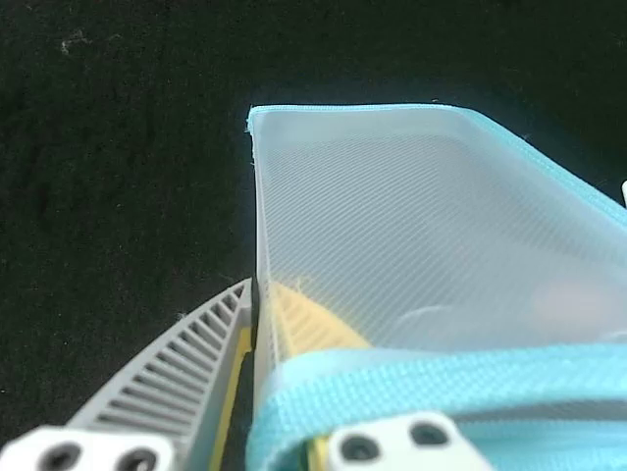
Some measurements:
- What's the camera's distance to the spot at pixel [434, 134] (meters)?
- 0.267 m.
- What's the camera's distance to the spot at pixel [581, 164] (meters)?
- 0.276 m.
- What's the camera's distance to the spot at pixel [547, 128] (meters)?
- 0.280 m.
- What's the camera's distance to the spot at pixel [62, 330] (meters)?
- 0.232 m.
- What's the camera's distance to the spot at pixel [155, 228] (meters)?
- 0.247 m.
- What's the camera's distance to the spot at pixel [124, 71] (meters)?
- 0.265 m.
